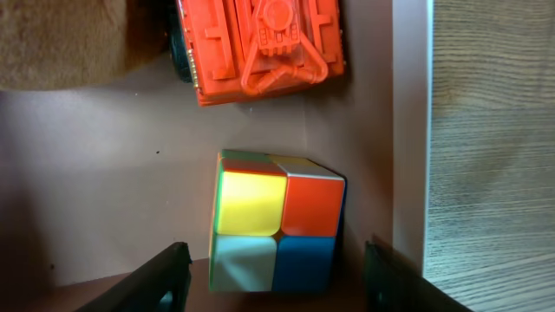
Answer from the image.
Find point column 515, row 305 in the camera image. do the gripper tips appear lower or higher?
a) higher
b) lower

a)

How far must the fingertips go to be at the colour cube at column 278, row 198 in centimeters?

2.0 centimetres

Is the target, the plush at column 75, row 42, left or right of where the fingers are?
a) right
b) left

b)

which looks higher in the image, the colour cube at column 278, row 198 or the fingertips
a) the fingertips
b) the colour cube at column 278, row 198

b)

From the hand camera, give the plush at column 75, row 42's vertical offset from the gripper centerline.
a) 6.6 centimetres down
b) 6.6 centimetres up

b)

